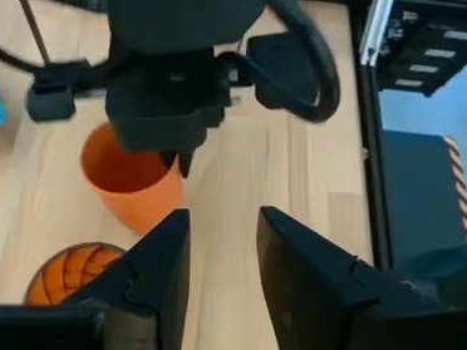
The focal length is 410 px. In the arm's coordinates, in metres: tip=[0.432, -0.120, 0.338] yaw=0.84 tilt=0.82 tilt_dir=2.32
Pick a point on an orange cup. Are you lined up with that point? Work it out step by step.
Orange cup: pixel (132, 176)
Going straight down, the gripper lands at: (160, 330)
Error right in the image ~ -0.032 m
Error up in the image ~ 0.121 m
Image right, in the arm's axes = (cos(yaw), sin(yaw)) = (cos(0.84), sin(0.84)) = (0.667, 0.745)
Image up, in the arm's axes = (-sin(yaw), cos(yaw)) = (-0.745, 0.667)
Move = error right * image right + error up * image up = -0.032 * (0.667, 0.745) + 0.121 * (-0.745, 0.667) = (-0.111, 0.057) m
New position = tip + move = (0.432, -0.120) + (-0.111, 0.057) = (0.321, -0.063) m
Distance to move = sqrt((-0.111)**2 + 0.057**2) = 0.125 m
Lined up (within 0.02 m)? 0.125 >= 0.02, so no
